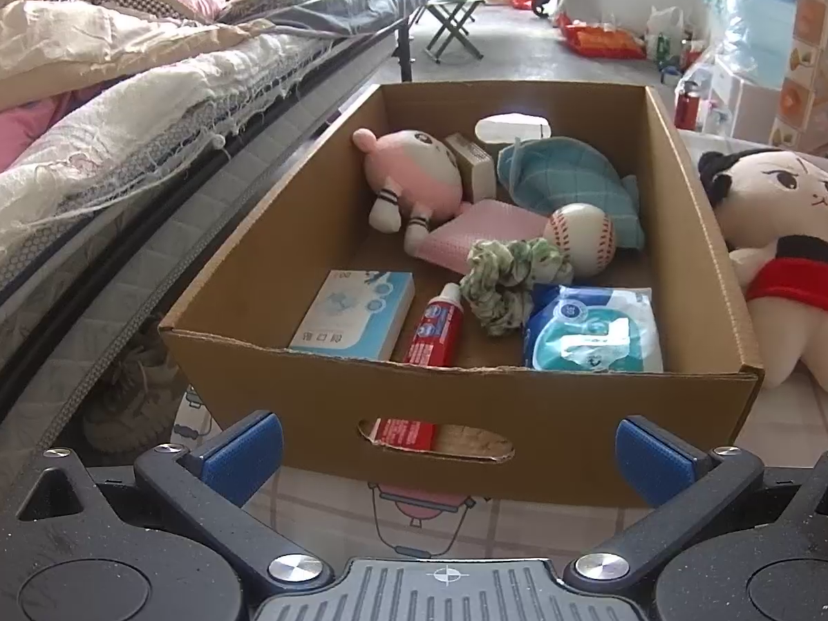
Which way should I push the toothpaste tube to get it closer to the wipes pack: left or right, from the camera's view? Right.
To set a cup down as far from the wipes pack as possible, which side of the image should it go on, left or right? Left.
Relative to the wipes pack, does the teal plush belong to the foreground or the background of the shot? The background.
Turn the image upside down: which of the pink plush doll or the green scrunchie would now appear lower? The pink plush doll.
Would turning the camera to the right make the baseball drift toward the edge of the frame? No.
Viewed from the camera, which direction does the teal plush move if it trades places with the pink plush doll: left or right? Left.
